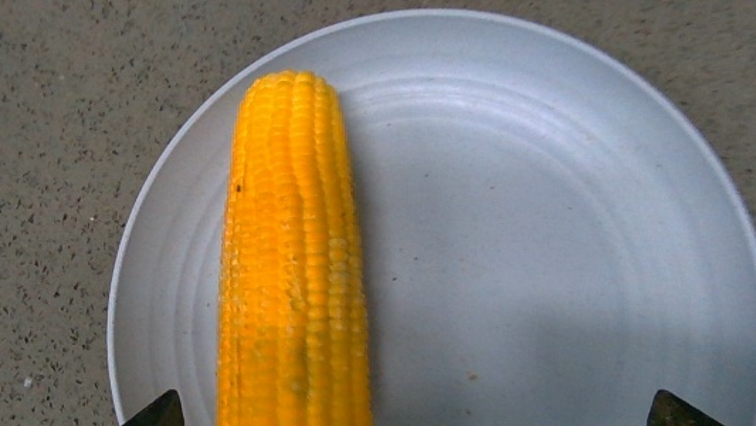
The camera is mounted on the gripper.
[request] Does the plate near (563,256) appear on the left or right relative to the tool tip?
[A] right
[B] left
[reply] A
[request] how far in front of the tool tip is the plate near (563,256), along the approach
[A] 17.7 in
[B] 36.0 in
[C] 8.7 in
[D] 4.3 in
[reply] D
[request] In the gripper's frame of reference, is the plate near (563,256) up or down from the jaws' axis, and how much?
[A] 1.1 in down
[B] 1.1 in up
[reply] A
